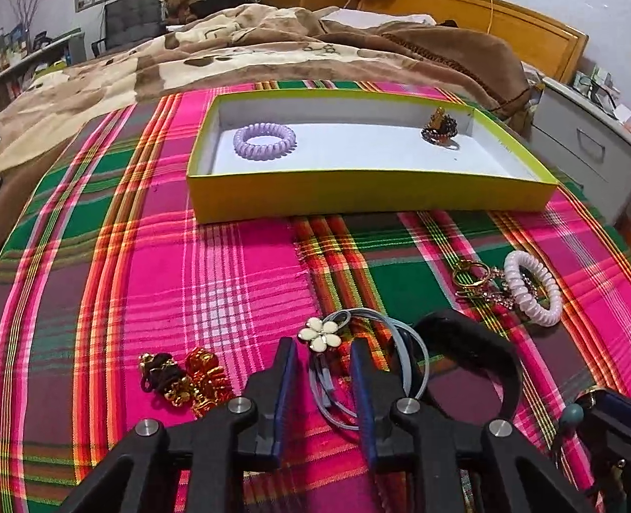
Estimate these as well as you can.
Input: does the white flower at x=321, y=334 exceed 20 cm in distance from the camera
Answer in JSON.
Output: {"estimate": false}
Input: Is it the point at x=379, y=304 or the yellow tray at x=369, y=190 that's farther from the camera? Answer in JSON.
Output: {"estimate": "yellow tray at x=369, y=190"}
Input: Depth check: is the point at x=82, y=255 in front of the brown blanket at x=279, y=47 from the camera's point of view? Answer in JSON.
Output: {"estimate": true}
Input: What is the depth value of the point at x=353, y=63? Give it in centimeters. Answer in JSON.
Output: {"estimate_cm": 70}
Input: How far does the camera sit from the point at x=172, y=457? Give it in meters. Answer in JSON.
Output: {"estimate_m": 0.06}
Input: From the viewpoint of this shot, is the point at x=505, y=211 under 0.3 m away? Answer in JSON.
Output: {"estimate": true}
